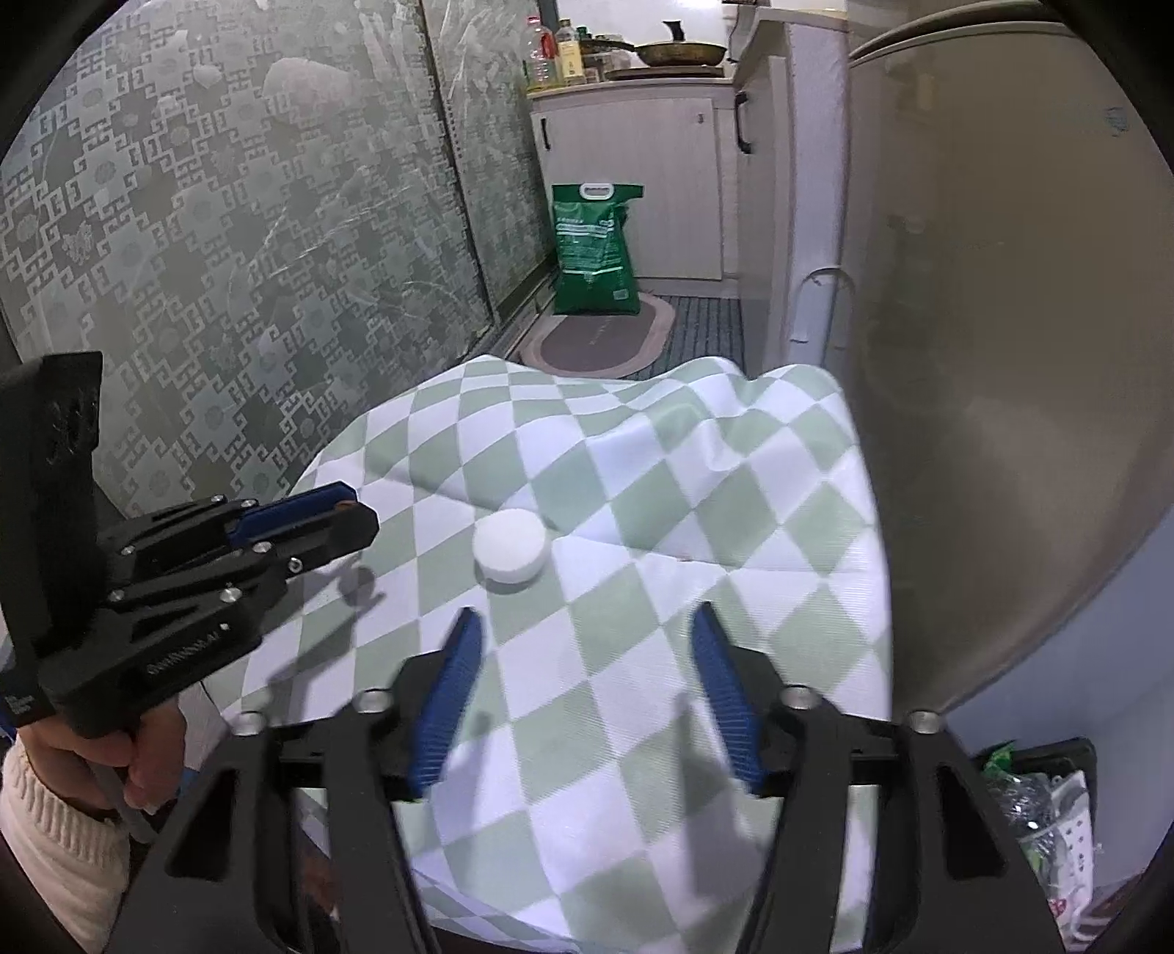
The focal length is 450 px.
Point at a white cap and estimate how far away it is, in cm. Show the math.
Position in the image: (511, 547)
Opposite edges: (472, 548), (549, 548)
Apparent size = 549 - 472 = 77 px
Real size ≈ 3.1 cm
Depth = focal length * real size / apparent size = 450 * 3.1 / 77 = 18.1 cm
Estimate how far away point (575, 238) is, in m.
1.173
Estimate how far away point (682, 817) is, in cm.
10.1
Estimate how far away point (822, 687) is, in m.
0.114
